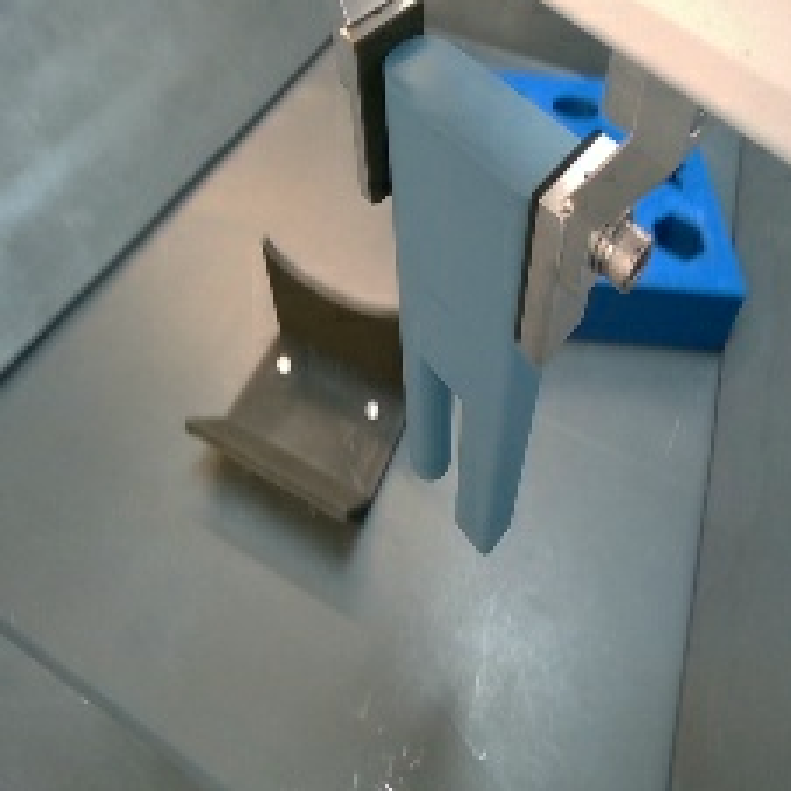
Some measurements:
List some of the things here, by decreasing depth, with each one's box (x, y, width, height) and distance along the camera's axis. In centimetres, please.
blue block with holes: [500, 70, 246, 280]; 40.9 cm
black curved bracket: [186, 242, 220, 280]; 39.6 cm

